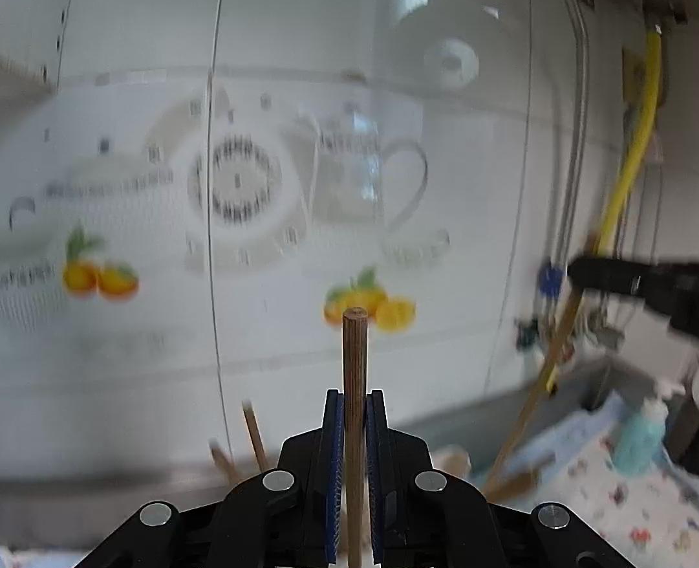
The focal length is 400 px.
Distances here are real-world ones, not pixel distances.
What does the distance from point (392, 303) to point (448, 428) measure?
0.19 metres

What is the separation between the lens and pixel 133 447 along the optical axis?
1.059ft

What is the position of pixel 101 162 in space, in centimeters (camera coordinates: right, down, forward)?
(-18.4, -9.2, 24.6)

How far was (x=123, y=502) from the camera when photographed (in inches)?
12.05

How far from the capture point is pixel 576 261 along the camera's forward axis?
0.559 feet

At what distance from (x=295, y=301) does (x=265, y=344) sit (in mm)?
47

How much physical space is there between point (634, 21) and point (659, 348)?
55.7 cm

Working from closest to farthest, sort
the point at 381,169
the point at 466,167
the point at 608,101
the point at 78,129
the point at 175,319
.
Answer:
the point at 78,129 < the point at 175,319 < the point at 381,169 < the point at 466,167 < the point at 608,101

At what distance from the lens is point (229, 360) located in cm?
33.9

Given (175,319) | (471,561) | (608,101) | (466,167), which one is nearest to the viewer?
(471,561)

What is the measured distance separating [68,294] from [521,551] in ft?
1.09

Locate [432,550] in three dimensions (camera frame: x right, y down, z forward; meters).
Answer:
(0.016, 0.051, 0.064)

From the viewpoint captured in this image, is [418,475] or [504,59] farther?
[504,59]

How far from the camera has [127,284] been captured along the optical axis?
282mm

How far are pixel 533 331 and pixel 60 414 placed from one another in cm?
54.4

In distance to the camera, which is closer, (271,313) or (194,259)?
(194,259)

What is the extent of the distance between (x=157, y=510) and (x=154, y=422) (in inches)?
12.19

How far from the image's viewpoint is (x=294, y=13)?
0.876 ft

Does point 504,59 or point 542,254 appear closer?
point 504,59

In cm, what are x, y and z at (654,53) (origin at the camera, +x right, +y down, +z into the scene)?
(37.3, -29.1, 31.9)

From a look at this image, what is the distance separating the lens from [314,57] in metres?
0.29

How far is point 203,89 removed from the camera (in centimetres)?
26.1

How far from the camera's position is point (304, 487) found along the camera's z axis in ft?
0.26
